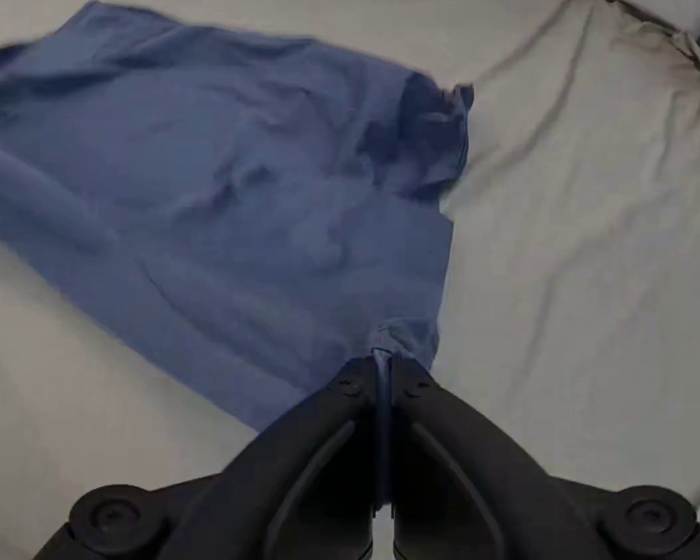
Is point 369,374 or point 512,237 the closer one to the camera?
point 369,374

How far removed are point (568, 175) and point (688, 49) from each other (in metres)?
0.893

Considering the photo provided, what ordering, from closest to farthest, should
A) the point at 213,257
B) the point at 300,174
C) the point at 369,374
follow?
the point at 369,374 < the point at 213,257 < the point at 300,174

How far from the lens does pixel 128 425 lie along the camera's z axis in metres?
0.219

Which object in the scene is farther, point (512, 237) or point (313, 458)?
point (512, 237)

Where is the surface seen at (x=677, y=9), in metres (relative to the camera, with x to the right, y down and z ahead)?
(0.968, -0.747, 0.614)

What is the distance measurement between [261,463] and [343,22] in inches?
20.93

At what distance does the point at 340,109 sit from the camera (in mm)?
320

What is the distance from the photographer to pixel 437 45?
0.428m

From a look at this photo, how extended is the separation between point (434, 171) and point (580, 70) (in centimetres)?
38.5

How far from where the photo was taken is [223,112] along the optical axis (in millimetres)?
316

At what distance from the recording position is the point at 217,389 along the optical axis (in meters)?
0.221

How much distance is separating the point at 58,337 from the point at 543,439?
359 mm

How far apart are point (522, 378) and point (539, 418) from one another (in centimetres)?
3.3

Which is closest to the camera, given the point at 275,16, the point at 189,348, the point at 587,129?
the point at 189,348

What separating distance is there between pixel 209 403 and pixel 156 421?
40 mm

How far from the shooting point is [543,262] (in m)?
0.296

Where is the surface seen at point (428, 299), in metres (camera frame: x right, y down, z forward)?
(0.055, 0.015, 0.263)

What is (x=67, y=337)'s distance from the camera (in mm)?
236

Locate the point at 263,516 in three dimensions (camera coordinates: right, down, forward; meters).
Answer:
(-0.015, 0.041, 0.057)

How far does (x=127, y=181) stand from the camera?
276 millimetres

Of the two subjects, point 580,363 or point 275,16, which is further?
point 275,16

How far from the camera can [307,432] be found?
0.267ft
